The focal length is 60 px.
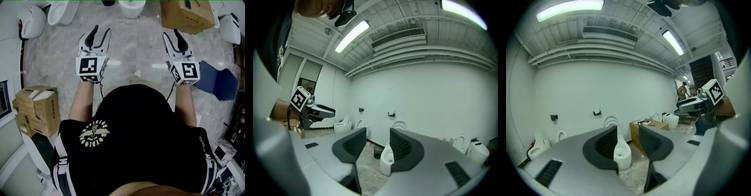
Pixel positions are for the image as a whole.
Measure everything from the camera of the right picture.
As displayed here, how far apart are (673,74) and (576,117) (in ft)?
15.91

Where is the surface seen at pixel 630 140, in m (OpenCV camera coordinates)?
(0.082, 1.314, 1.566)

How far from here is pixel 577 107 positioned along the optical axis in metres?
1.11

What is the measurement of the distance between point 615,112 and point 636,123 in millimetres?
629

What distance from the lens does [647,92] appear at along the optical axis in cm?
203.8

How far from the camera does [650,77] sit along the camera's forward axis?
2.26 metres

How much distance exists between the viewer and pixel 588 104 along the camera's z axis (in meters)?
1.23

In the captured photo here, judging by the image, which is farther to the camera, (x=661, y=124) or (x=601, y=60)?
(x=601, y=60)

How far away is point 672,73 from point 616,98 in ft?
11.93

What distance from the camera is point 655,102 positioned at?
2.18 meters

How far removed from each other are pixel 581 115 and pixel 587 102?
1.136 ft

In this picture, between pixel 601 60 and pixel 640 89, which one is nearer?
pixel 601 60

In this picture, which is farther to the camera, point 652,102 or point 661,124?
point 652,102

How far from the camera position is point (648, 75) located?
2.21 meters

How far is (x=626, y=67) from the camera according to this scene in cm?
181.3

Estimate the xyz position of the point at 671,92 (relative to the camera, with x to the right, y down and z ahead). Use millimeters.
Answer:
(2576, -378, 2985)

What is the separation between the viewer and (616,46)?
1.16 m

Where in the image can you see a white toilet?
(622,154)
